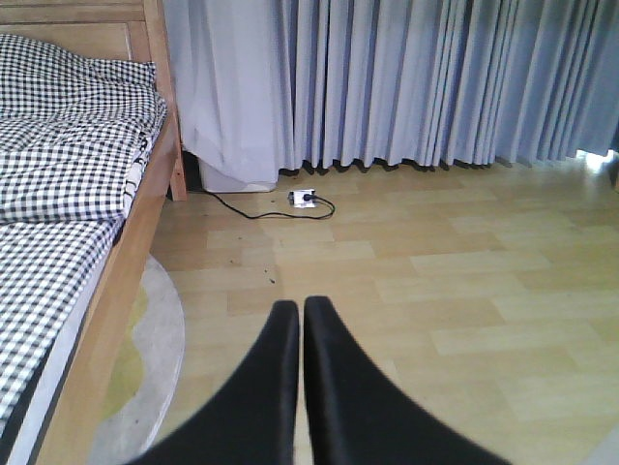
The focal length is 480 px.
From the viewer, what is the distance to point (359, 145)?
7.640ft

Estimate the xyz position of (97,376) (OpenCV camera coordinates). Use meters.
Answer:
(-0.375, 0.304, 0.896)

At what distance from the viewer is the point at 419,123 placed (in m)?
2.288

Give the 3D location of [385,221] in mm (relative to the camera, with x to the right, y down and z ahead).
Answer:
(355, 36, 1969)

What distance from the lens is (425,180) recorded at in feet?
7.556

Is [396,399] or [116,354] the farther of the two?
[116,354]

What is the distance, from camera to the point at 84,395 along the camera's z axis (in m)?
0.837

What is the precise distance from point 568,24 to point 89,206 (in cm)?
212.1

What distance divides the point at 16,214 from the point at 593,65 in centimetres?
239.4

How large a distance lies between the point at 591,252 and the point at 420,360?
914 millimetres

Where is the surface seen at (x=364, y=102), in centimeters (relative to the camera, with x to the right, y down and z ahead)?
(30.1, -51.2, 222.1)

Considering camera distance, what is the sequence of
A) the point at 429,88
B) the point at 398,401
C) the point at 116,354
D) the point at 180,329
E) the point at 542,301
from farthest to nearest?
1. the point at 429,88
2. the point at 542,301
3. the point at 180,329
4. the point at 116,354
5. the point at 398,401

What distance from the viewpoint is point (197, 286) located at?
1590mm

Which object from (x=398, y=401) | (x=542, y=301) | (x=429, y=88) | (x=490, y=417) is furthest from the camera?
(x=429, y=88)

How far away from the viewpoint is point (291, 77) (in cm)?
209.8

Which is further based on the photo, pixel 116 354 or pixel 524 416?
pixel 524 416

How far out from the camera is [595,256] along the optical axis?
1.765 meters

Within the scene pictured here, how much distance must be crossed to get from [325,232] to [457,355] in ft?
2.347

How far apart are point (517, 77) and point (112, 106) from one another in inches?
68.96

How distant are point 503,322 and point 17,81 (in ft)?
5.531

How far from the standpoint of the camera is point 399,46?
6.944 ft

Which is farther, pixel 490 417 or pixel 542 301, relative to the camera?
pixel 542 301

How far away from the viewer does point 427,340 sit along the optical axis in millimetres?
1391
